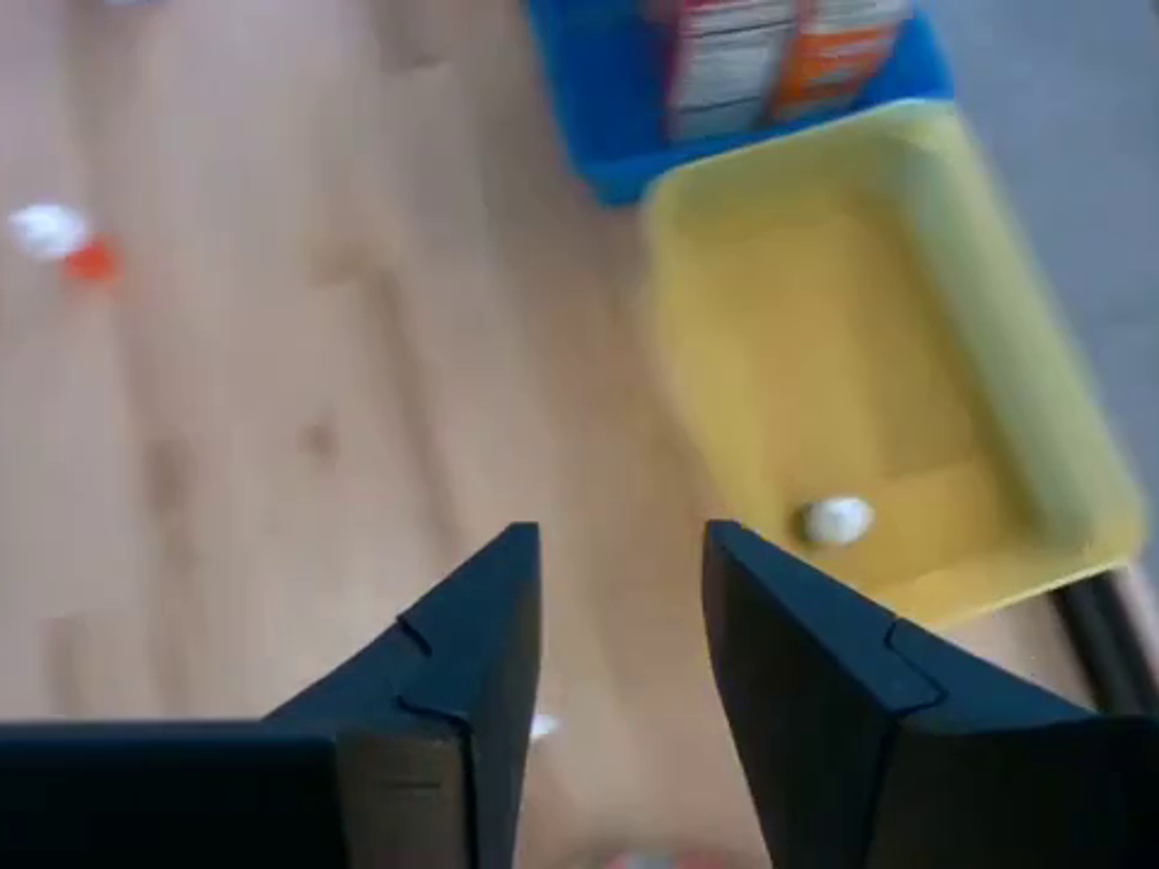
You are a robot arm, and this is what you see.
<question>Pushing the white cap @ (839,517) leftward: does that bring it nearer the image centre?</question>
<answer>Yes.</answer>
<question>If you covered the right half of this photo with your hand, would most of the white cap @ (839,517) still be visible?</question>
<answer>No.</answer>
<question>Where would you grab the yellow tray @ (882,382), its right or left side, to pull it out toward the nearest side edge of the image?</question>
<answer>Right.</answer>
